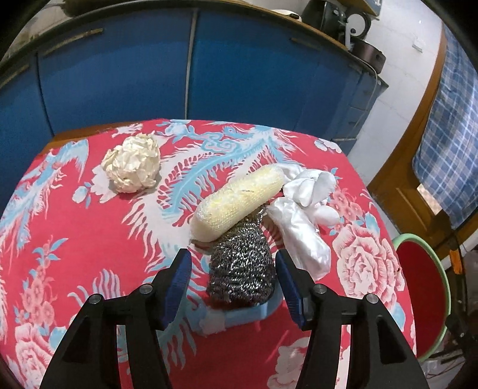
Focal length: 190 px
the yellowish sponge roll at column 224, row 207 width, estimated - 24 millimetres
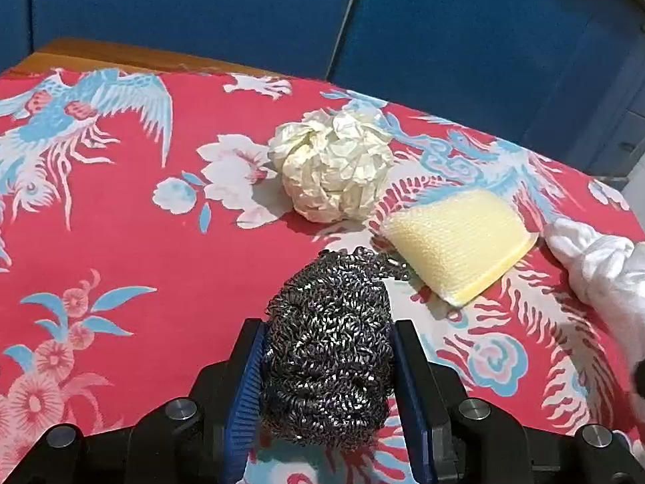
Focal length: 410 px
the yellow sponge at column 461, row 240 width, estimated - 51 millimetres
